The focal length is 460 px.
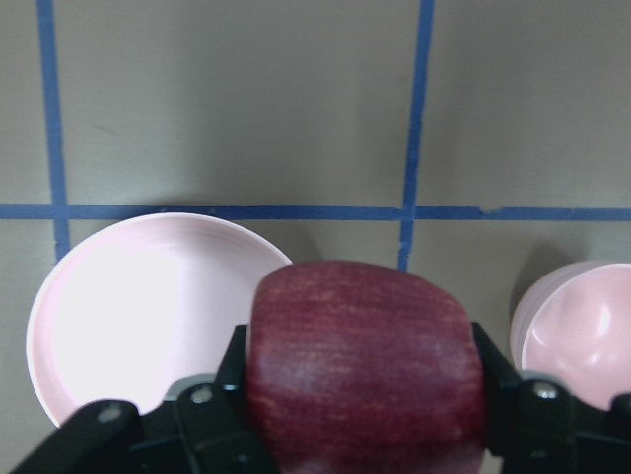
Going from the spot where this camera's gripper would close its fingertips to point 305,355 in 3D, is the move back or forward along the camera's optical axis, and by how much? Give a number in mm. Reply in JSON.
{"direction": "back", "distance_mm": 38}

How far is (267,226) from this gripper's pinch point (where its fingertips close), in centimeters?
17.9

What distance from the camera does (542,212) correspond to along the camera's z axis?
13.56 inches

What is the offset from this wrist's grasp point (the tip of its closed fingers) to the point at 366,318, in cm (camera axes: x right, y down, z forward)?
(0.1, -1.5, -3.0)

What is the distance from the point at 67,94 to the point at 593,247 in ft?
1.279

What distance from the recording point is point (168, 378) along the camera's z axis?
1.110 feet

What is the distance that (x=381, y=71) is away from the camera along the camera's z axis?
12.17 inches

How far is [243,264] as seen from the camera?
12.56 inches

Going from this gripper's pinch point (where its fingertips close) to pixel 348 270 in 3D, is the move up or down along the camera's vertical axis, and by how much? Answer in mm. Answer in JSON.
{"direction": "up", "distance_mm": 27}

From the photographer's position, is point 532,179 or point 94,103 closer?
point 94,103

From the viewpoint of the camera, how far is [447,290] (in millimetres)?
350

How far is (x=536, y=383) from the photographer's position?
0.110 meters

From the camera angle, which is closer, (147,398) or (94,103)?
(94,103)

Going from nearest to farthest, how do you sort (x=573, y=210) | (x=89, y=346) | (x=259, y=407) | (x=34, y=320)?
(x=259, y=407) < (x=34, y=320) < (x=89, y=346) < (x=573, y=210)

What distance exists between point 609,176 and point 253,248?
267mm

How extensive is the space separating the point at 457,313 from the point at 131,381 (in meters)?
0.277

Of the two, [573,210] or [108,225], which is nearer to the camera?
[108,225]

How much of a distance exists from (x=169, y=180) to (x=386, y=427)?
0.814 ft

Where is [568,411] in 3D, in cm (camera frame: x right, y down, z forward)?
(5.3, 3.8, 10.0)

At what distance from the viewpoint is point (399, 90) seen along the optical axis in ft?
1.027

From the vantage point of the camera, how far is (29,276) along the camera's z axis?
1.040 feet

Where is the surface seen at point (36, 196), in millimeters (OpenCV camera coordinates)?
(-190, -26, 305)

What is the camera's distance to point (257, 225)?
1.064ft

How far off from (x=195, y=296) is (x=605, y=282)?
0.976 ft

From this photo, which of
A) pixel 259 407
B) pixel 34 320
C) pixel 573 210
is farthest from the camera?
pixel 573 210

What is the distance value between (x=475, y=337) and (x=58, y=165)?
0.934ft

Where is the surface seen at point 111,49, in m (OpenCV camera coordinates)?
(-0.133, -0.117, 0.290)
